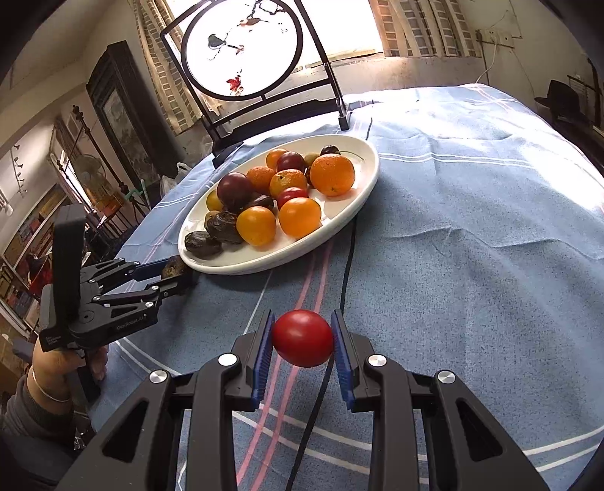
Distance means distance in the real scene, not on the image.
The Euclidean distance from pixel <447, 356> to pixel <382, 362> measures 6 centimetres.
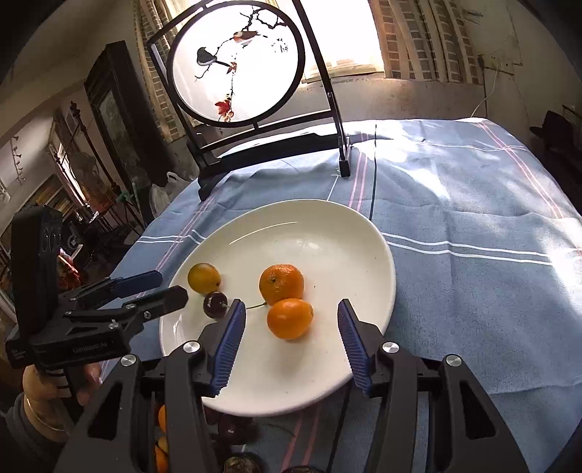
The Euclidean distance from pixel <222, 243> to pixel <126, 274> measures 27 centimetres.
